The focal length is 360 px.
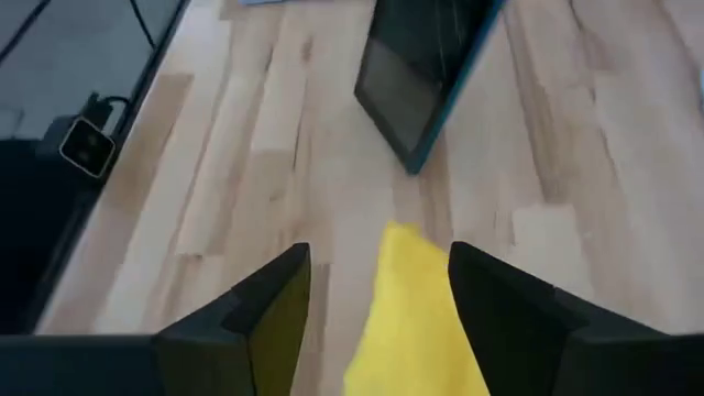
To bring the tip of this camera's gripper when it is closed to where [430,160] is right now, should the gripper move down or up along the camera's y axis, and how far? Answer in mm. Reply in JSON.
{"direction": "up", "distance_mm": 53}

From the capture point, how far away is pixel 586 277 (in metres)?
0.23

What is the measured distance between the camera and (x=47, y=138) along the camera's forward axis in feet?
1.01

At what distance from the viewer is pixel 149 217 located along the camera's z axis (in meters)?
0.31

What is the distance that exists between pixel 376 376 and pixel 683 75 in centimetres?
33.6

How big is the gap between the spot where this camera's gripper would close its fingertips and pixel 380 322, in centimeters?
13.6

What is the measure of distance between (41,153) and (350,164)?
0.860 ft

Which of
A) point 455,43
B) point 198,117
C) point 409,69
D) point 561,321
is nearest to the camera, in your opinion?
point 561,321

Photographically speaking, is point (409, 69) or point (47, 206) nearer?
point (409, 69)

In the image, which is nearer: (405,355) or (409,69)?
(405,355)

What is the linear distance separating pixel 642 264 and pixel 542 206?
0.07 metres

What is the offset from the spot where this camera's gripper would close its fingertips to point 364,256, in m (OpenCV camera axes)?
(0.001, 0.022, 0.153)

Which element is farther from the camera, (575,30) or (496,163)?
(575,30)

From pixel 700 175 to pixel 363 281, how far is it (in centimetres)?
24.7

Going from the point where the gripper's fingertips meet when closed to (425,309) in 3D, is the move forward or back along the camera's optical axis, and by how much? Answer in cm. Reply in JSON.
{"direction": "forward", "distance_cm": 11.7}

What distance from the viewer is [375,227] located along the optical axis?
0.894ft

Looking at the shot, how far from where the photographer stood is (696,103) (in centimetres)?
27.3

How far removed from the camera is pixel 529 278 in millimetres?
80

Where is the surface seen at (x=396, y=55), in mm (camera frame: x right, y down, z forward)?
(35, -108, 263)

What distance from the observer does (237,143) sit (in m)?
0.34

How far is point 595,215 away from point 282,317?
255mm

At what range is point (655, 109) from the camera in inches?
10.91

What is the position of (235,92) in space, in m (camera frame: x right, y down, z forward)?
(-0.118, -0.113, 0.371)

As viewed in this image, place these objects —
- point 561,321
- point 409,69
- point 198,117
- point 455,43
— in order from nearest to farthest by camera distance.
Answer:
point 561,321
point 455,43
point 409,69
point 198,117

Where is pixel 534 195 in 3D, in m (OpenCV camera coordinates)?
(0.136, -0.005, 0.262)

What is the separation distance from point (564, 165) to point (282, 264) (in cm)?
25.9

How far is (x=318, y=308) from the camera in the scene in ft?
0.82
